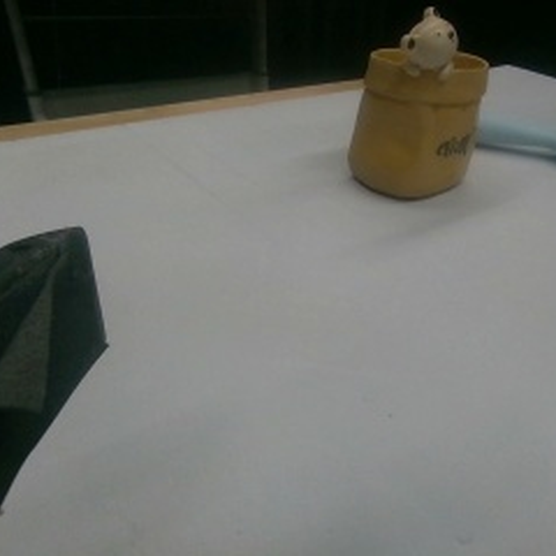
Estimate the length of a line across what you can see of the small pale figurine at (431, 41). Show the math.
Physical size ≈ 2.9 cm
Edge pixels: (402, 37), (457, 45)
Size in pixels = √((457 − 402)² + (45 − 37)²) = 56 px
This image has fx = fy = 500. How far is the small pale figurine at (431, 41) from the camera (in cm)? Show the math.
Distance from the camera = focal length × physical size / size in pixels = 500 × 2.9 / 56 = 25.9 cm
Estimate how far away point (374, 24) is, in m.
1.878
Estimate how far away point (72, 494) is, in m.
0.142
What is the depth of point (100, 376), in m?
0.180
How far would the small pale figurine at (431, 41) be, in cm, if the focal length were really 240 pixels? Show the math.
Distance from the camera = focal length × physical size / size in pixels = 240 × 2.9 / 56 = 12.4 cm
